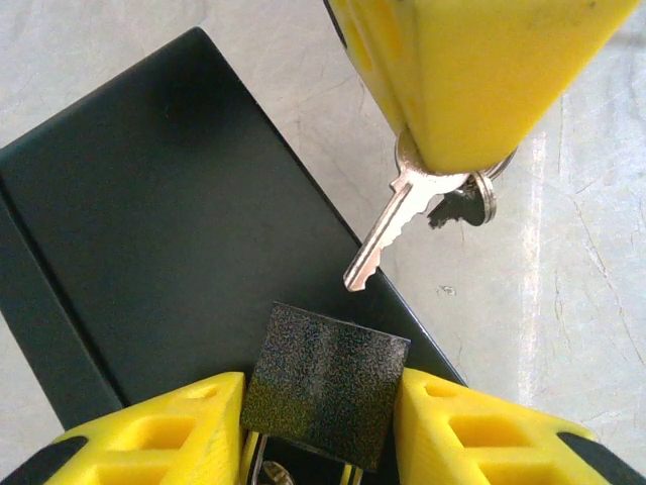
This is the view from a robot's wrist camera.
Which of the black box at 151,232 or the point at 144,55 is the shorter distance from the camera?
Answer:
the black box at 151,232
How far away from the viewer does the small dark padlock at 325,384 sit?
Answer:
0.082 meters
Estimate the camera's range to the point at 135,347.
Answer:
0.097 meters
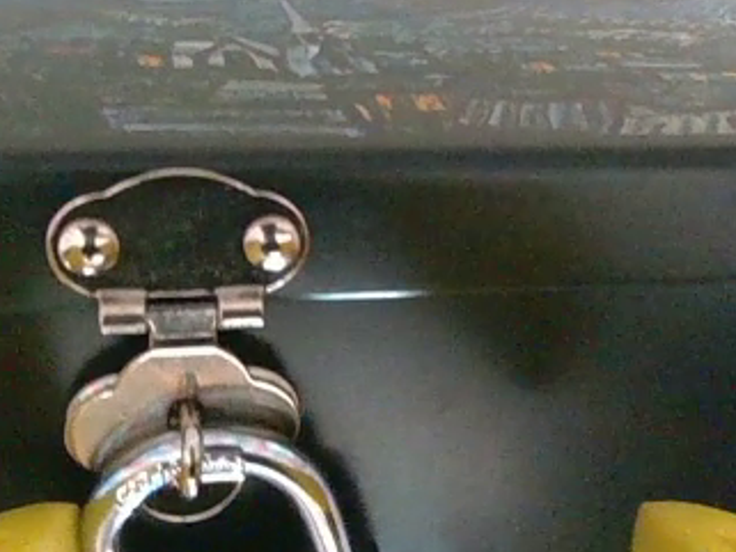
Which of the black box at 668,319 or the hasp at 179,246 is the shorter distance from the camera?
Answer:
the hasp
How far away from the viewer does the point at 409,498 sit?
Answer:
0.105 meters
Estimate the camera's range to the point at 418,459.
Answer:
0.103 meters
